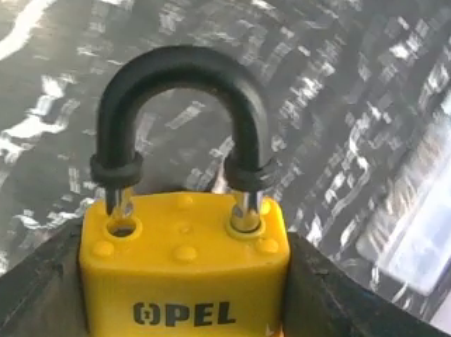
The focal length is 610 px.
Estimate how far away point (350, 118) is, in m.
0.534
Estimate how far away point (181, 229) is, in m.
0.127
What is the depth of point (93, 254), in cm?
12.3
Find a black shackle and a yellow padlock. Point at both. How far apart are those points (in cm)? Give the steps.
Black shackle: at (197, 68), depth: about 10.7 cm
Yellow padlock: at (184, 253), depth: about 12.2 cm
Offset in the image plane: about 3.5 cm
Depth offset = 12.2 - 10.7 = 1.5 cm
Total distance = sqrt(offset in the image plane^2 + depth offset^2) = sqrt(3.5^2 + 1.5^2) = 3.8 cm
